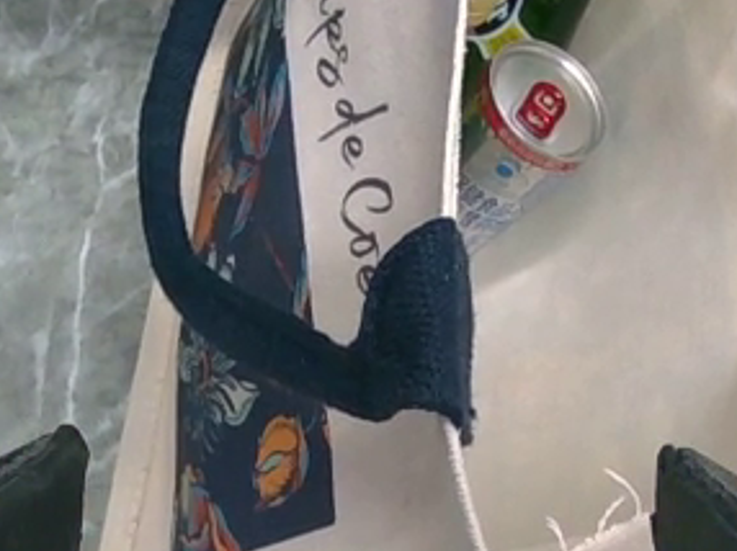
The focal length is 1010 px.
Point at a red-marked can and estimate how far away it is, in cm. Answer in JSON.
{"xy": [532, 119], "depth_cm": 36.4}
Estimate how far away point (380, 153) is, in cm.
23.5
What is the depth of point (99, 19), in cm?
45.0
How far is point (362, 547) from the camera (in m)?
0.24
